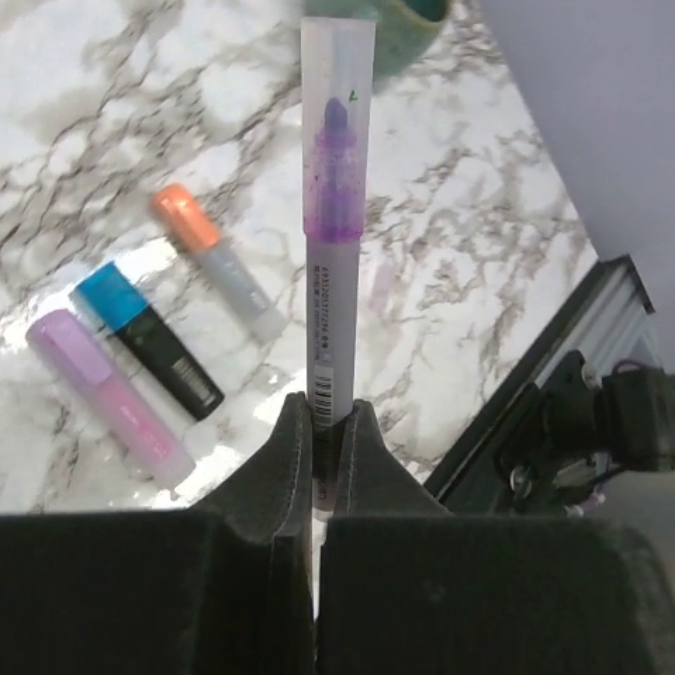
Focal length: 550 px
The range from the camera to the translucent light purple pen cap at 61,341 is 285 millimetres.
The actual length of the translucent light purple pen cap at 61,341 is close to 119 millimetres.
The translucent light purple pen cap at 61,341 is approximately 22 millimetres in width.
